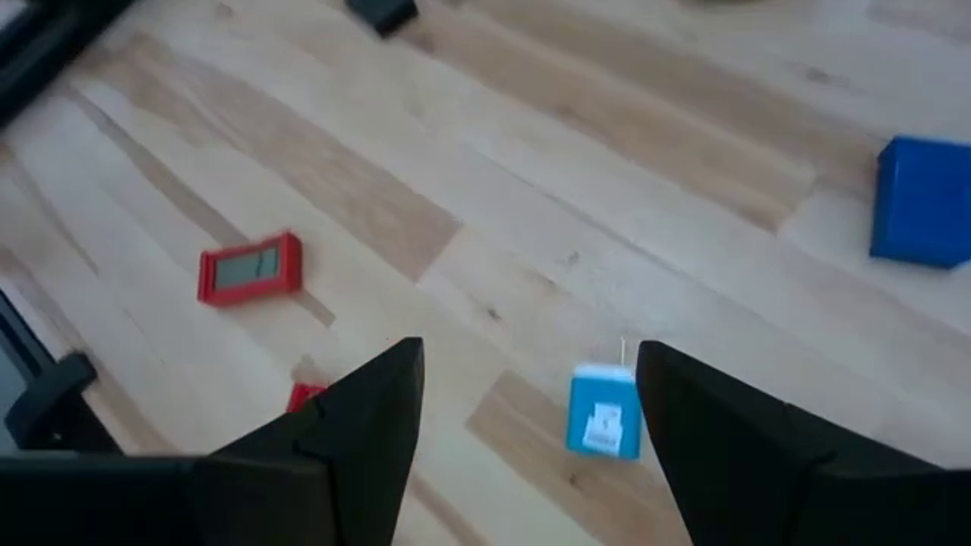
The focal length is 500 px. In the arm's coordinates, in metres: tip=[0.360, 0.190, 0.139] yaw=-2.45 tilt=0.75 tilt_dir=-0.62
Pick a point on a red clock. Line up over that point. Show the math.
Red clock: pixel (248, 272)
Spot straight below the gripper: (574, 409)
Gap right in the image ≈ -0.195 m
Gap up in the image ≈ 0.087 m
Image right, in the arm's axes = (cos(yaw), sin(yaw)) = (cos(-2.45), sin(-2.45)) = (-0.770, -0.638)
Image up, in the arm's axes = (-sin(yaw), cos(yaw)) = (0.638, -0.770)
Move = gap right × image right + gap up × image up = -0.195 × (-0.770, -0.638) + 0.087 × (0.638, -0.770) = (0.206, 0.057) m
Goal = tip + move = (0.360, 0.190) + (0.206, 0.057) = (0.566, 0.247) m
Distance to move = √(0.206² + 0.057²) = 0.214 m
Lined up before the move (within 0.02 m)? 0.214 ≥ 0.02, so no
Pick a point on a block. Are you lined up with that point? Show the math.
Block: pixel (921, 207)
Spot straight below the gripper: (574, 409)
Gap right in the image ≈ 0.167 m
Gap up in the image ≈ 0.090 m
Image right, in the arm's axes = (cos(yaw), sin(yaw)) = (cos(-2.45), sin(-2.45)) = (-0.770, -0.638)
Image up, in the arm's axes = (-sin(yaw), cos(yaw)) = (0.638, -0.770)
Move = gap right × image right + gap up × image up = 0.167 × (-0.770, -0.638) + 0.090 × (0.638, -0.770) = (-0.071, -0.176) m
Goal = tip + move = (0.360, 0.190) + (-0.071, -0.176) = (0.289, 0.014) m
Distance to move = √((-0.071)² + (-0.176)²) = 0.190 m
Lined up (within 0.02 m)? 0.190 ≥ 0.02, so no
